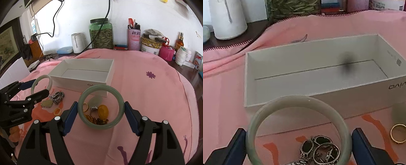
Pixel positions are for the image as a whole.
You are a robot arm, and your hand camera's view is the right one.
- Find the distance between point (215,95) and the camera.
- ~23.6 cm
- Between point (280,52) and point (300,144), what's closest to the camera?
- point (300,144)
- What is the distance between the camera and point (325,44)?
- ~24.4 cm
- Check whether the distance from the camera to point (322,53) is below 40 cm. Answer yes or no.
- yes
- Say the depth of point (395,127).
- ~18.6 cm
- Give the depth of point (392,32) relative to the camera.
- ~34.8 cm
